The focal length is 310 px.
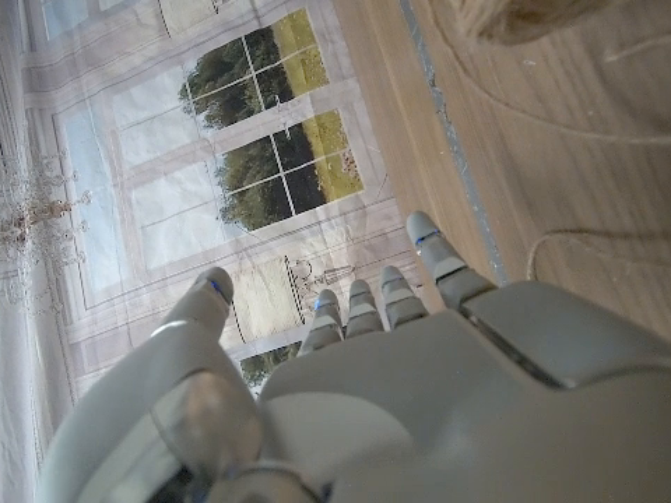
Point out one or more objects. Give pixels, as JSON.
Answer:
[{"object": "loose strand", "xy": [640, 259]}]

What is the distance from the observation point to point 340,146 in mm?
554

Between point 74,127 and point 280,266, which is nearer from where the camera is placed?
point 280,266

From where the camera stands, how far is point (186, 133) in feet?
1.852

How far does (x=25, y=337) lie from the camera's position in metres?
0.516

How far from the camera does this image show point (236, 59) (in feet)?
1.906

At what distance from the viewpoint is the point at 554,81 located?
16.0 cm

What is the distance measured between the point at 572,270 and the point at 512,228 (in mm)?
50

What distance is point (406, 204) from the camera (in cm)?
48.5

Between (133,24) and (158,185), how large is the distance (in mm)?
333

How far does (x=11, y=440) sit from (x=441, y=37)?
844 millimetres

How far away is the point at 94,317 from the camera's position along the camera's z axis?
20.66 inches

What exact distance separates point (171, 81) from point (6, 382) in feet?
2.022

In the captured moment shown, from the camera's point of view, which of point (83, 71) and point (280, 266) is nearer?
point (280, 266)

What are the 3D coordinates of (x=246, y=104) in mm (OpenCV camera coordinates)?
(-169, -253, 569)

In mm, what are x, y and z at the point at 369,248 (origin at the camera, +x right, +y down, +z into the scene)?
(53, -5, 535)

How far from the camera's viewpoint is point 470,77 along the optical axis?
0.736 ft

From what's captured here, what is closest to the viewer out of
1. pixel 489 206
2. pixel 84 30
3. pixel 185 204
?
pixel 489 206
